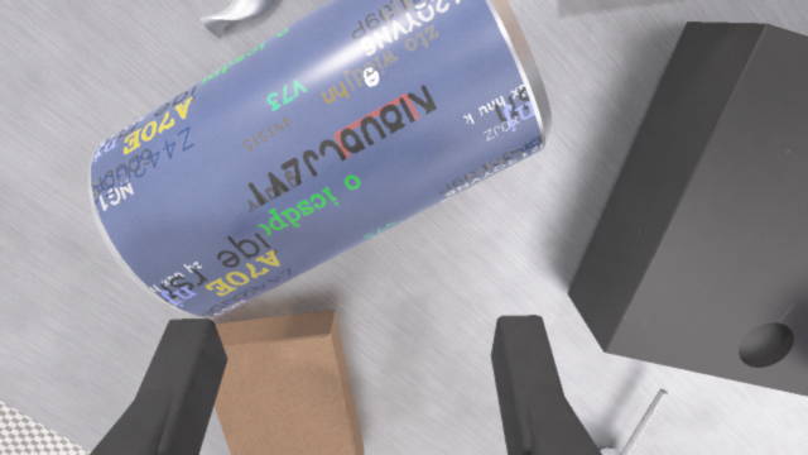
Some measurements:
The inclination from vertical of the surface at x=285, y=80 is 49 deg.
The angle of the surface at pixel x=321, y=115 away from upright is 71 deg.
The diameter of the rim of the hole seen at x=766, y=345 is 19 mm.
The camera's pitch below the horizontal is 67 deg.
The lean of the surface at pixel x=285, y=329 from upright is 0 deg.
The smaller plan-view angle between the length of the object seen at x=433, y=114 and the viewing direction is 64 deg.
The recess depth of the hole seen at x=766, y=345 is 5 mm.
